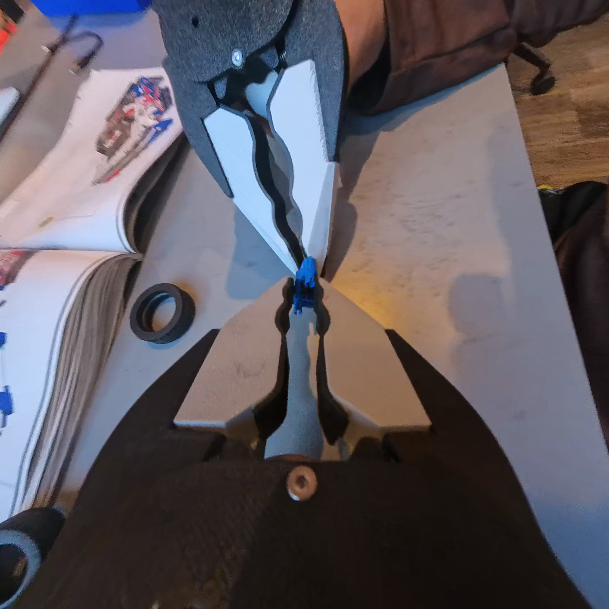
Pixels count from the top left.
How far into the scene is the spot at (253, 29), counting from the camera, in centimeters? approx. 11.0 centimeters
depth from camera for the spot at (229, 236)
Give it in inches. approx. 8.0 inches
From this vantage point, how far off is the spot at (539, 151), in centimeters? approx. 90.5 centimeters
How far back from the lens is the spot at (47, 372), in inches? approx. 6.4 inches
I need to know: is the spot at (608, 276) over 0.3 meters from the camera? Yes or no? no
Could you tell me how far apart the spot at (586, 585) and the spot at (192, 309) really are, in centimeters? approx. 23.4 centimeters
